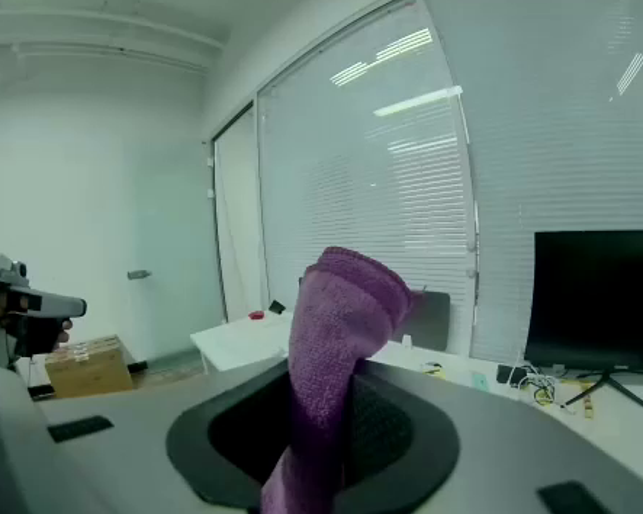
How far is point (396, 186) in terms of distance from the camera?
2.737 ft

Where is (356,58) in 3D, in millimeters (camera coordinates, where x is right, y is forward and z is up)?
(173, 862, 980)

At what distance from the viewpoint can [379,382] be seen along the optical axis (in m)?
0.079

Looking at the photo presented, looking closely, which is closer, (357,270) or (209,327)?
(357,270)

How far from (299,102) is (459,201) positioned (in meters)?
1.054

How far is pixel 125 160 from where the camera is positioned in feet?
5.258

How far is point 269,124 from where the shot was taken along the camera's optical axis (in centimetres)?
135.0

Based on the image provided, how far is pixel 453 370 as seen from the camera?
63.3cm

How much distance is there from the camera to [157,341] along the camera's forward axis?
5.974ft

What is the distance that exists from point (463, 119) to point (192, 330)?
261.9 cm

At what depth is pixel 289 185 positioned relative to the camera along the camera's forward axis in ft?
4.153

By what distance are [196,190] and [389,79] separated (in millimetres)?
2005

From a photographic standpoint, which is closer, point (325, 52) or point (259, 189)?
point (325, 52)

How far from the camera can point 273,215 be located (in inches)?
54.98

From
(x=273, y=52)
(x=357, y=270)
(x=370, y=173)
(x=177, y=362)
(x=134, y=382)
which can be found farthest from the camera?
(x=177, y=362)

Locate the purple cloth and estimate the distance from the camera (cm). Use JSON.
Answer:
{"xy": [340, 309], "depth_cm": 9.3}

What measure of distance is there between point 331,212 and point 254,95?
1183 mm

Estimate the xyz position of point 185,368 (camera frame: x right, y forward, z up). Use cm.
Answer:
(-142.5, 194.8, -116.6)
